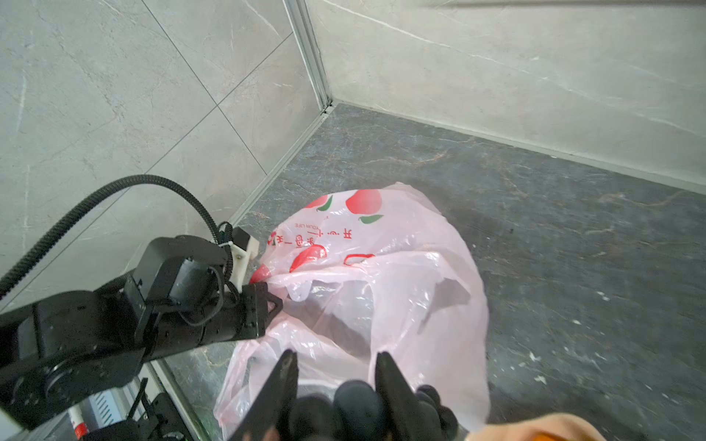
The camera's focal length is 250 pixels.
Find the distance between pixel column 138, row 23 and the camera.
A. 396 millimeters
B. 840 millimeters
A. 396 millimeters
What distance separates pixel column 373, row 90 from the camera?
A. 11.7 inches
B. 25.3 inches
B. 25.3 inches
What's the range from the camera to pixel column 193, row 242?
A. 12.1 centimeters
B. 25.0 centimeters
B. 25.0 centimeters
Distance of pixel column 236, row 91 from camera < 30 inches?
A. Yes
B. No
A. Yes
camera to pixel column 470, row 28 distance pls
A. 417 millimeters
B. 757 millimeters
A. 417 millimeters
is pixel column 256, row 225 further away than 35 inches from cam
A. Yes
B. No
B. No
